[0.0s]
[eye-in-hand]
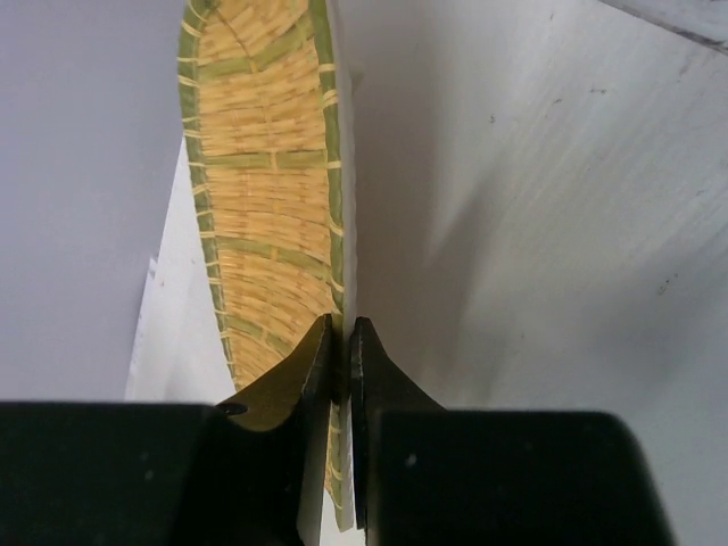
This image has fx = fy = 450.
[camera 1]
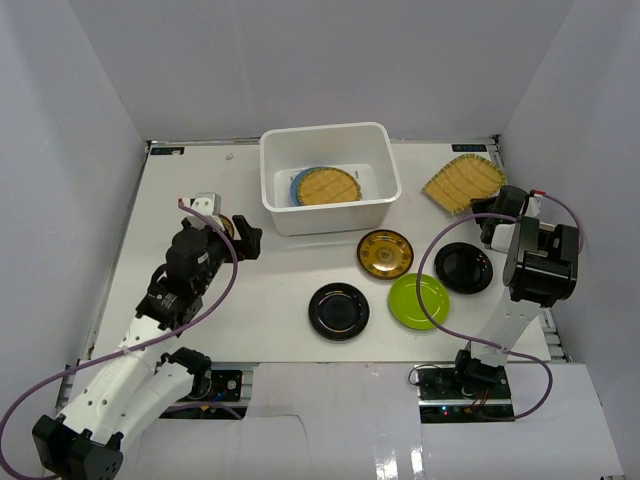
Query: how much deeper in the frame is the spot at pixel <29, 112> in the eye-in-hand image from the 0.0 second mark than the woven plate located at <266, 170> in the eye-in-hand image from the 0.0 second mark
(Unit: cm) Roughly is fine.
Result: 13 cm.
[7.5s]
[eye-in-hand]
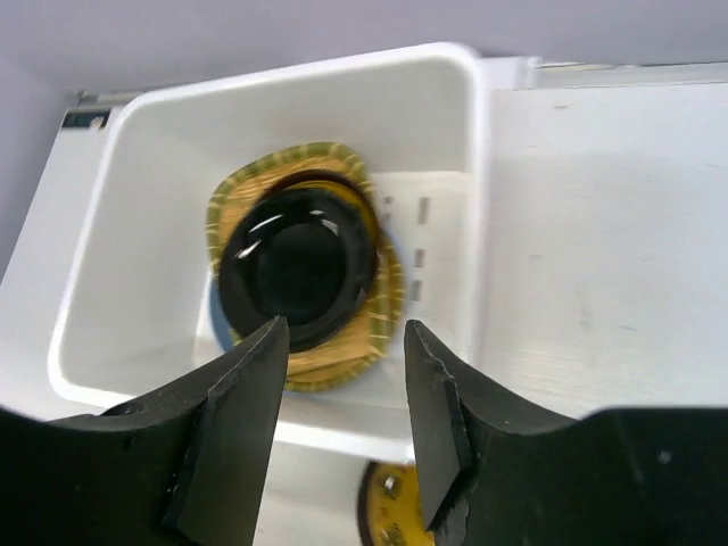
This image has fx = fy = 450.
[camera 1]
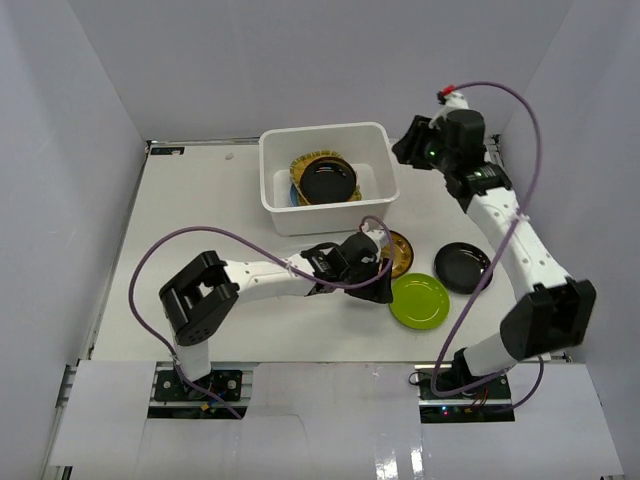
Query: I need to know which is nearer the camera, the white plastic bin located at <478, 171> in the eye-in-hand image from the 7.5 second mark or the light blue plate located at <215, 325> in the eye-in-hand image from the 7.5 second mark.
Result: The white plastic bin is closest.
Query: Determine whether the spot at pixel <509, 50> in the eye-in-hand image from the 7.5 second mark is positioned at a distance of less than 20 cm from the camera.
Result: No
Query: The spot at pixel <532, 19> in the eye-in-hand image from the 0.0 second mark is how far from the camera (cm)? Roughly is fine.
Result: That's 13 cm.
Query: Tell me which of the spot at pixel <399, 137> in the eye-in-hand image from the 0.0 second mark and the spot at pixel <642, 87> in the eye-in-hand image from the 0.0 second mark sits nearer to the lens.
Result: That would be the spot at pixel <642, 87> in the eye-in-hand image from the 0.0 second mark.
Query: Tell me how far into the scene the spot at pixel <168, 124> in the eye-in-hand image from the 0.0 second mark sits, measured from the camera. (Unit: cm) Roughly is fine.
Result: I'd say 38 cm.
